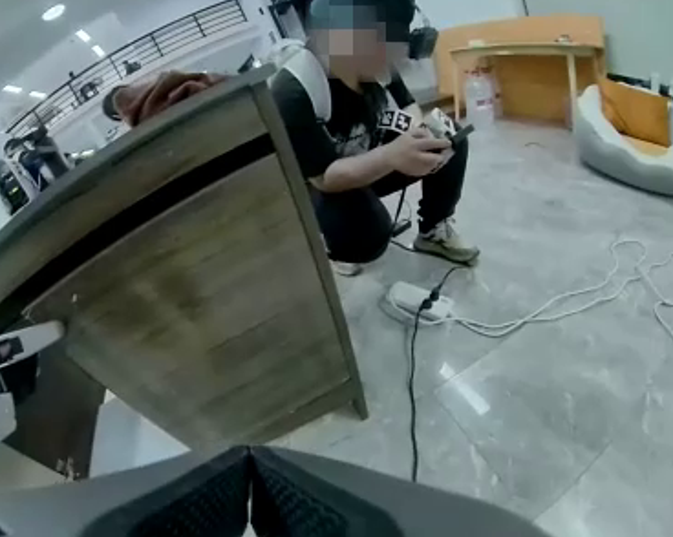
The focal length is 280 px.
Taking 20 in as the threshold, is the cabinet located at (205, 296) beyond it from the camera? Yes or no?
No
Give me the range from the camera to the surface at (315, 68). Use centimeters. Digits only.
66.9
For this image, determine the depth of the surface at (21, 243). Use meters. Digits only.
0.173
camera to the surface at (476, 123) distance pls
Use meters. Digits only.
2.660
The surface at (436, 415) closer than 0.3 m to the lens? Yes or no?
No
